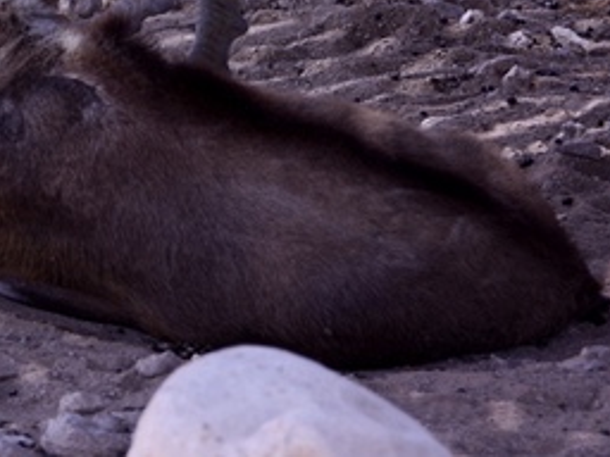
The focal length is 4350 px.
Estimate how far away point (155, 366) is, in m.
10.05
